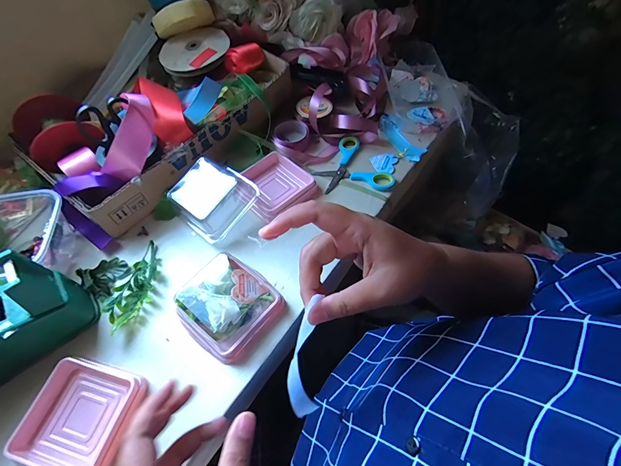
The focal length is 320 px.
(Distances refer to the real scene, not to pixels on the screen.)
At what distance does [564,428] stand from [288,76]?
53.3cm

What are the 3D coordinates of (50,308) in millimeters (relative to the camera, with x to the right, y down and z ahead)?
(-252, 73, 308)

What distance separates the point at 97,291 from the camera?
374 mm

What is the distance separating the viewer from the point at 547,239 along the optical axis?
2.285ft

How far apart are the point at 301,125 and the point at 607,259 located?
40.9 cm

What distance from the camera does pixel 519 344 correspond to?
22.6cm

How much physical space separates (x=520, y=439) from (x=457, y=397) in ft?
0.144

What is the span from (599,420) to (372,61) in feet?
1.974

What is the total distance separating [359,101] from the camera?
21.86 inches

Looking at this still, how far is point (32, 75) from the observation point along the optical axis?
48.5cm

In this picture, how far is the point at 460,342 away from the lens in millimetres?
258

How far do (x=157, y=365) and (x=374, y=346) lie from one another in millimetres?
234

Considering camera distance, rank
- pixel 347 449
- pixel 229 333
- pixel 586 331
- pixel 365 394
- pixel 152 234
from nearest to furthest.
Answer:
pixel 586 331 < pixel 347 449 < pixel 365 394 < pixel 229 333 < pixel 152 234

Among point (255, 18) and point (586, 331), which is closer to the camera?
point (586, 331)

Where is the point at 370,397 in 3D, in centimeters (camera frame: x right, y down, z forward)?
(5.0, 13.7, 26.4)

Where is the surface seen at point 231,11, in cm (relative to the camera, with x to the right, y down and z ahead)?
(-14.3, -40.4, 57.9)

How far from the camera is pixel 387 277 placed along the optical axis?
233mm

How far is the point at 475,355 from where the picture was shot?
241 mm

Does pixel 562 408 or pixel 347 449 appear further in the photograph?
pixel 347 449

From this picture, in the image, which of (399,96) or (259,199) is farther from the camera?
(399,96)

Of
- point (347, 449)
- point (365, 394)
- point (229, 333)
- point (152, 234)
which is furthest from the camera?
point (152, 234)

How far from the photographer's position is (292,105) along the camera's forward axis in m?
0.528

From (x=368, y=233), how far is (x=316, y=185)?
0.755ft
